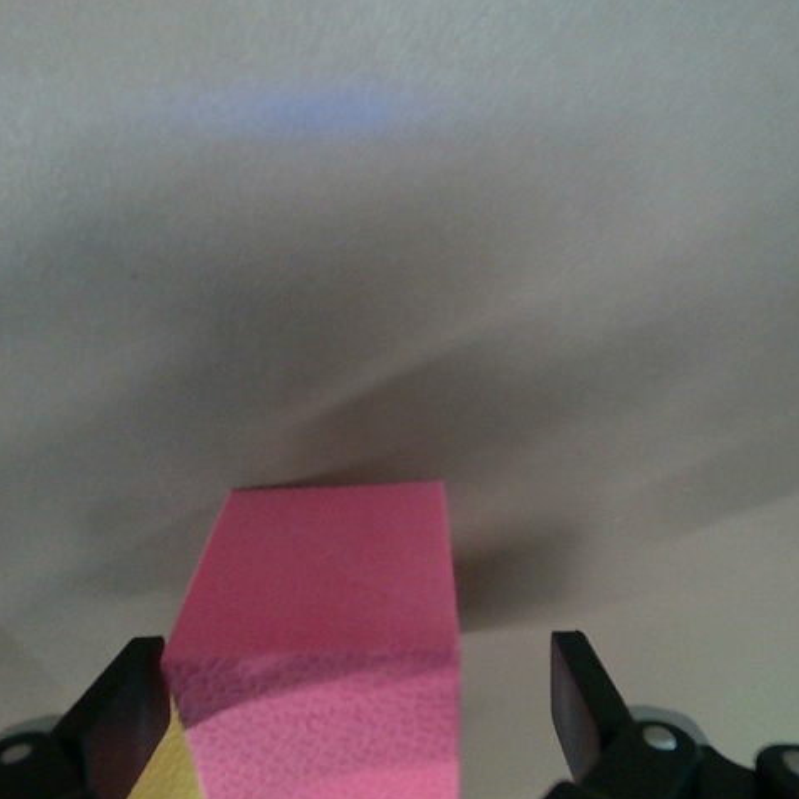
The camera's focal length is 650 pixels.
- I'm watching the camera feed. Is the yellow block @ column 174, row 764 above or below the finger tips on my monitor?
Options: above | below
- below
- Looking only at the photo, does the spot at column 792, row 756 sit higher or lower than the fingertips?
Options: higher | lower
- lower
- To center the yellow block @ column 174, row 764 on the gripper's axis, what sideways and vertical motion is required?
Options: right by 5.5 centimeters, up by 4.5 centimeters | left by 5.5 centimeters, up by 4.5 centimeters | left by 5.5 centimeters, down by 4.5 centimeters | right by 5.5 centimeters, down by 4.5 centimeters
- left by 5.5 centimeters, down by 4.5 centimeters
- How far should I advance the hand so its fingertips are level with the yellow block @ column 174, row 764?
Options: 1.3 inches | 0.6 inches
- 0.6 inches
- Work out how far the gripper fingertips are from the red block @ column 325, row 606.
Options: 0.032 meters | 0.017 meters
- 0.032 meters
